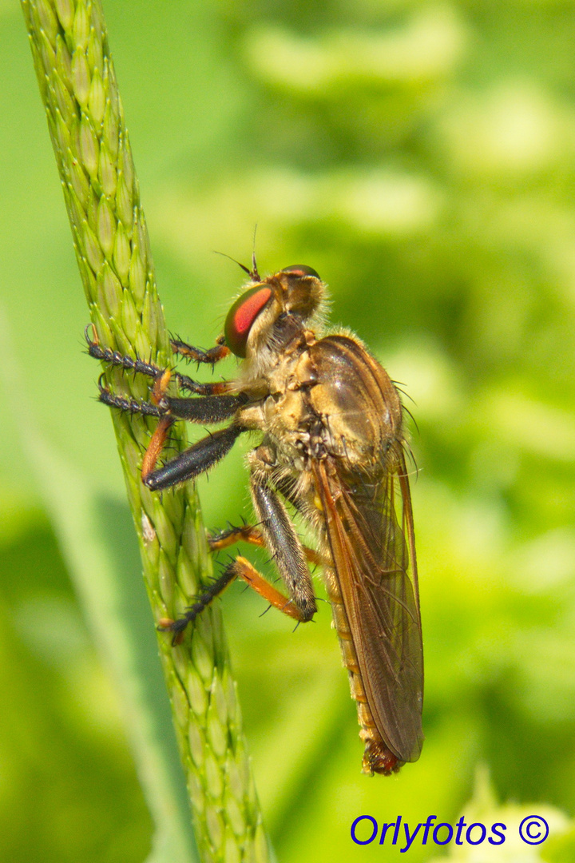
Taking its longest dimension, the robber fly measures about 0.022 metres.
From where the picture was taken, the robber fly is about 0.053 metres away.
